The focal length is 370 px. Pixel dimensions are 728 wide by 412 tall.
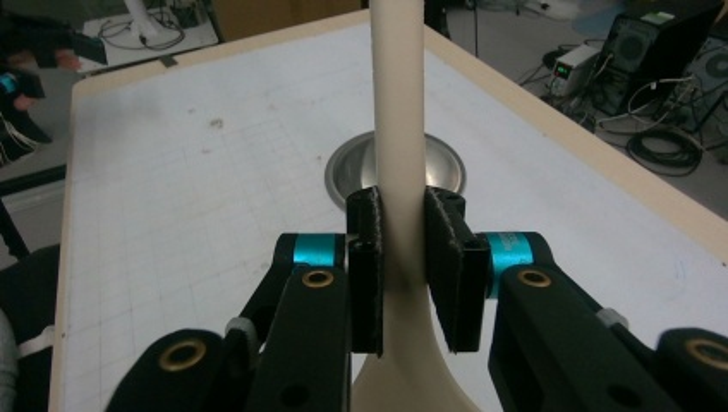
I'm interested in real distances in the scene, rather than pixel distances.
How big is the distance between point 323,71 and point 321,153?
0.192 metres

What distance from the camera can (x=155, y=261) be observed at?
0.335 metres

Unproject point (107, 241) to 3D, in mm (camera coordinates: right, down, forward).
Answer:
(-245, 33, 355)

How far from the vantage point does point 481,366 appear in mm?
257

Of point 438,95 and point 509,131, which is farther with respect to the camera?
point 438,95

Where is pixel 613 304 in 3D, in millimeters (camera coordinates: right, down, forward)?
(190, 74, 280)

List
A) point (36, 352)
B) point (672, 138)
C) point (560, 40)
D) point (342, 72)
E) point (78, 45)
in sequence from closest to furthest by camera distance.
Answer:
point (36, 352) → point (78, 45) → point (342, 72) → point (672, 138) → point (560, 40)

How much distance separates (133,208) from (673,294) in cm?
49.0

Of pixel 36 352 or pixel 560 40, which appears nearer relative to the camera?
pixel 36 352

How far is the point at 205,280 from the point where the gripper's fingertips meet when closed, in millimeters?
258

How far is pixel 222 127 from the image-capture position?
471 millimetres

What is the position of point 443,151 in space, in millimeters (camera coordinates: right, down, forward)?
(87, -59, 402)

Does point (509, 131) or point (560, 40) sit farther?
point (560, 40)

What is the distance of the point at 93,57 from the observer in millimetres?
428

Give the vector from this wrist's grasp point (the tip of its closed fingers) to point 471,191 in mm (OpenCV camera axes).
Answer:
(98, -23, 257)

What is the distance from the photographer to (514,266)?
0.071 meters

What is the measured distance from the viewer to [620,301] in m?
0.282

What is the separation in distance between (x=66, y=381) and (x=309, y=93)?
401 mm

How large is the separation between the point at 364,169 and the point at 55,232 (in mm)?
1275

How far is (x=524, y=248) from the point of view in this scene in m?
0.078

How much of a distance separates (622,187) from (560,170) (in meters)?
0.068

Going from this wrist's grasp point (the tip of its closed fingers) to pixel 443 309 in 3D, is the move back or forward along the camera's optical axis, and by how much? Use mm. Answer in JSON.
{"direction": "back", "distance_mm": 28}

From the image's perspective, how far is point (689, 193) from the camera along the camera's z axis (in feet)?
3.960

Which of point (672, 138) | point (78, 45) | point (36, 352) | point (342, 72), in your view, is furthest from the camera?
point (672, 138)

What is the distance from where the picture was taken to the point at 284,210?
0.368 meters

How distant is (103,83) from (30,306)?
1.174 feet

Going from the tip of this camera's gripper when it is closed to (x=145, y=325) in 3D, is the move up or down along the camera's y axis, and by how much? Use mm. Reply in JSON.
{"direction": "down", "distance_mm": 86}
